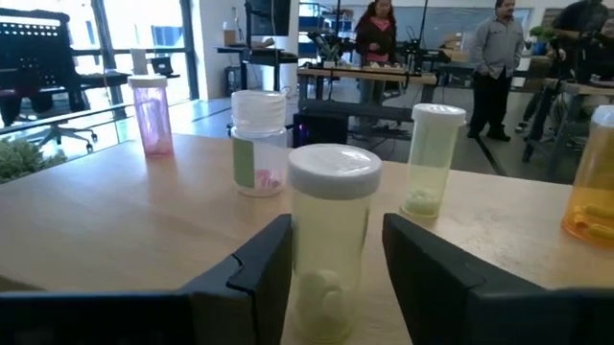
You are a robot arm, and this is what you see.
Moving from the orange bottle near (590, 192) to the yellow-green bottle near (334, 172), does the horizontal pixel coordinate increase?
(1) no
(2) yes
1
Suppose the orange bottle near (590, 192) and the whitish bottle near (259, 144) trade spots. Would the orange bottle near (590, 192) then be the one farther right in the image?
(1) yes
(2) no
2
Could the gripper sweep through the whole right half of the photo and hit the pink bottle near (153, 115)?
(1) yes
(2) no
2
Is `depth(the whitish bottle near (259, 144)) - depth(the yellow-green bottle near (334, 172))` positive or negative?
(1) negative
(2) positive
2
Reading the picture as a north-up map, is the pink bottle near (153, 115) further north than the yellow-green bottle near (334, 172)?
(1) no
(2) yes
2
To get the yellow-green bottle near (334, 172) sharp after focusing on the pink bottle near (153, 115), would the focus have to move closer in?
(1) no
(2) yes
2
